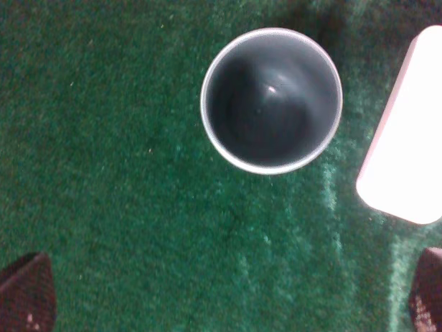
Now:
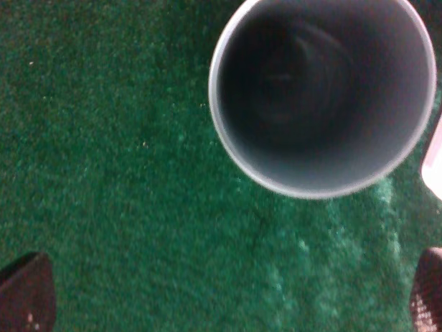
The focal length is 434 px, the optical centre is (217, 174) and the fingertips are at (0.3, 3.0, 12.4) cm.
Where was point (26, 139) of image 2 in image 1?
[60, 141]
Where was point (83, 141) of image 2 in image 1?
[103, 145]
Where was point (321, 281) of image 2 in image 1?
[279, 269]
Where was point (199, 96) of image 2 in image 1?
[194, 118]
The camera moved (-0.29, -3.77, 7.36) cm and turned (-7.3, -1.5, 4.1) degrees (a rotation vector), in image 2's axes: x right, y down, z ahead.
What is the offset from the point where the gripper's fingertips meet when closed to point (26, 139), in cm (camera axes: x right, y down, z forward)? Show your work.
Match in image 1: (60, 141)
Lens distortion: small
Corrected for the turn = (60, 141) rotated by (7.3, 1.5, -4.1) degrees = (66, 96)
Parallax in y = 96 − 139 = -43 px
Pixels from centre = 96 − 174 = -78 px
Depth = (focal length × move down − pixels from centre × move ahead) / parallax = (434 × (-3.77) − (-78) × 7.36) / (-43) = (-1636.18 − (-574.08)) / (-43) = -1062.1 / (-43) = 24.7 cm
Right of the camera ≈ -10.7 cm
Down from the camera ≈ -2.0 cm
Offset = (right, down, depth) − fingertips = (-10.7, -2.0, 24.7) − (0.3, 3.0, 12.4) = (-11.0, -5.0, 12.3) cm
Would the fingertips close on that exact spot? no
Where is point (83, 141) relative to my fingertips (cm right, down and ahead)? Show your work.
Match in image 1: (103, 145)
Lens distortion: small
Corrected for the turn = (103, 145) rotated by (7.3, 1.5, -4.1) degrees = (110, 97)
Parallax in y = 97 − 141 = -44 px
Pixels from centre = 97 − 174 = -77 px
Depth = (focal length × move down − pixels from centre × move ahead) / parallax = (434 × (-3.77) − (-77) × 7.36) / (-44) = (-1636.18 − (-566.72)) / (-44) = -1069.46 / (-44) = 24.3 cm
Right of the camera = (x − centre x) × depth / focal length = (83 − 217) × 24.3 / 434 = -7.5 cm
Down from the camera = (y − centre y) × depth / focal length = (141 − 174) × 24.3 / 434 = -1.8 cm
Offset = (right, down, depth) − fingertips = (-7.5, -1.8, 24.3) − (0.3, 3.0, 12.4) = (-7.8, -4.8, 11.9) cm
Would the fingertips close on that exact spot? no
